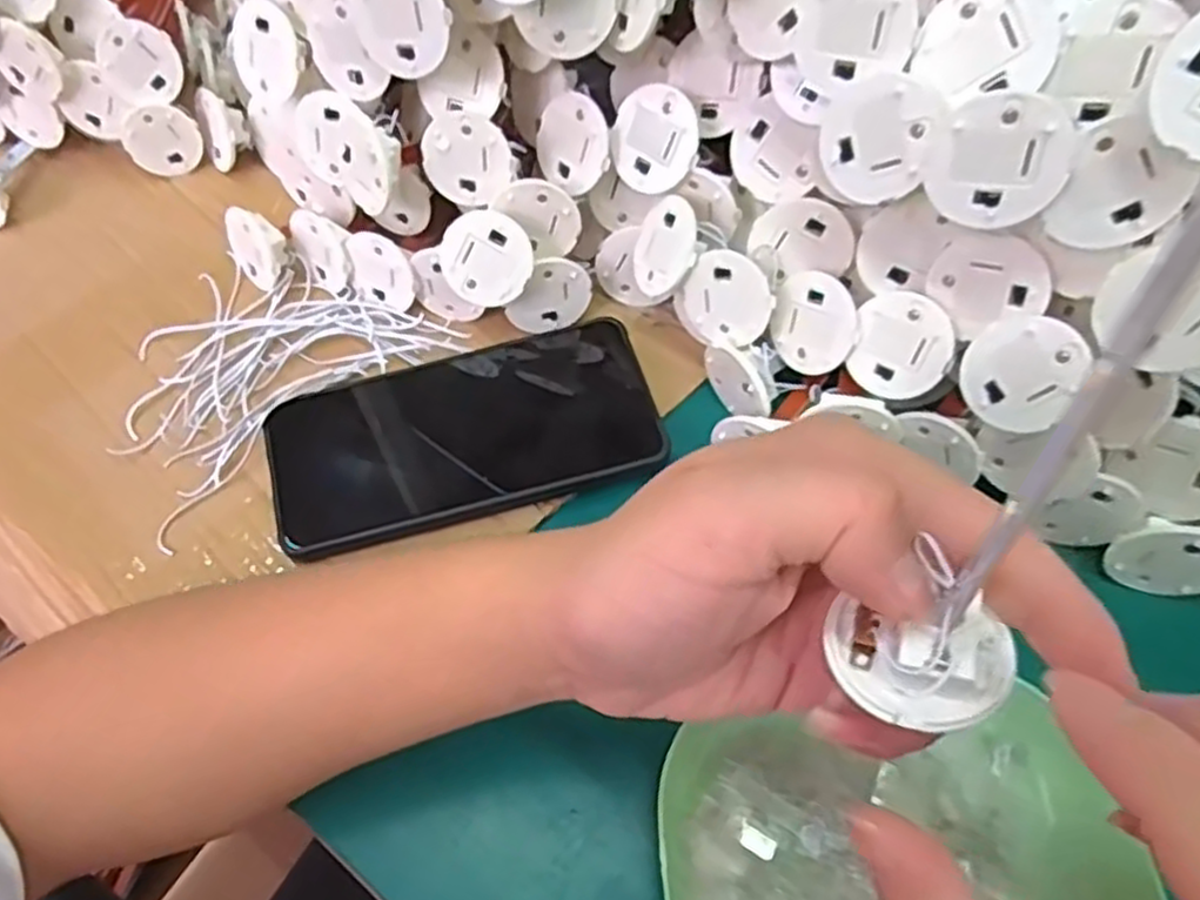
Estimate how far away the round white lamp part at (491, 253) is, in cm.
35.2
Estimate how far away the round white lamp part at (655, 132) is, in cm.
33.5
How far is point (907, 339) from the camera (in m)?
0.308
